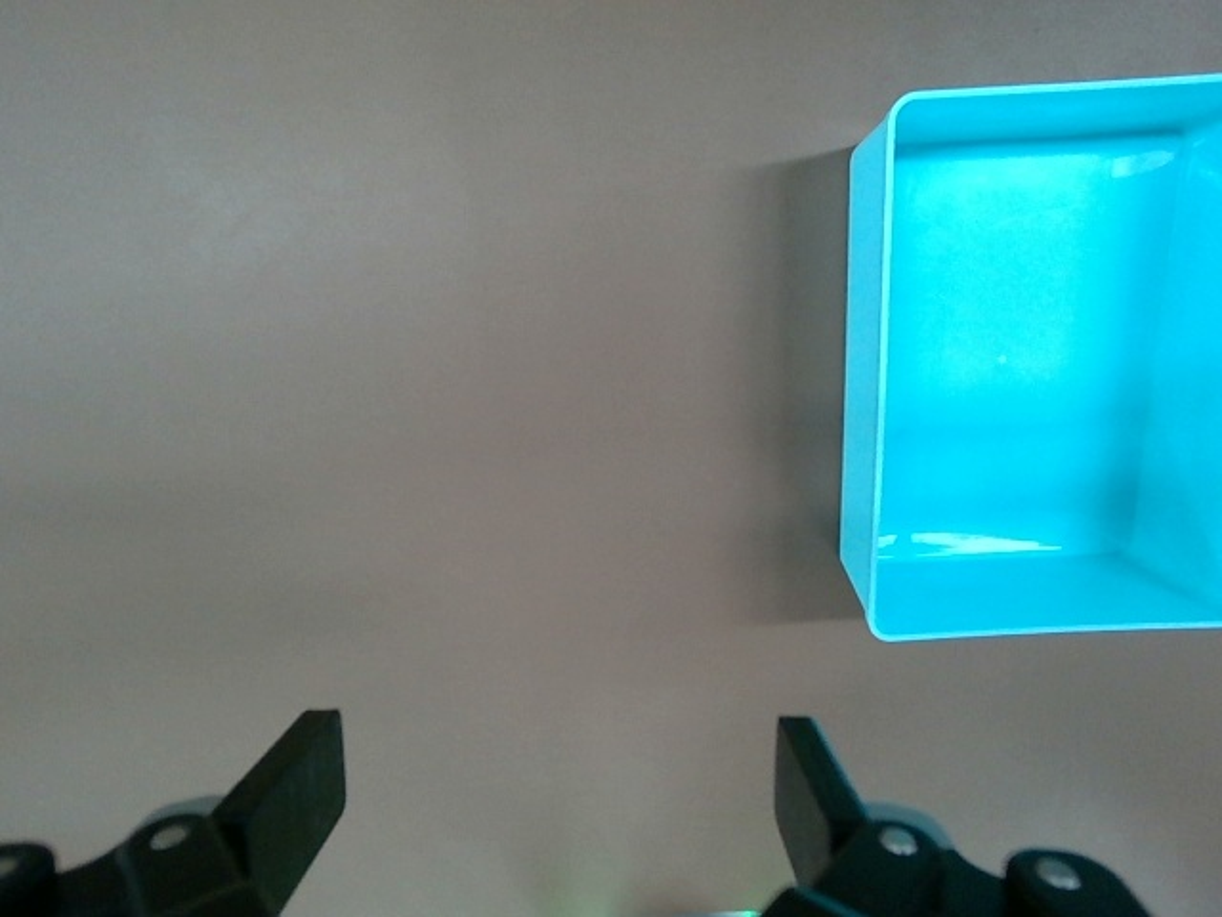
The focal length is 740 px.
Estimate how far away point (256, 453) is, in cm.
48.1
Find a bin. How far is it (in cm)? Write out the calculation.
Position in the image: (865, 383)
Opposite edges: (1031, 85), (1031, 633)
Size in the image = 633 - 85 = 548 px
True size ~ 28.6 cm
Distance from the camera = focal length * true size / size in the image = 740 * 28.6 / 548 = 38.6 cm
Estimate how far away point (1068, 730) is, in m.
0.53
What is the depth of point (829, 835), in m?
0.11
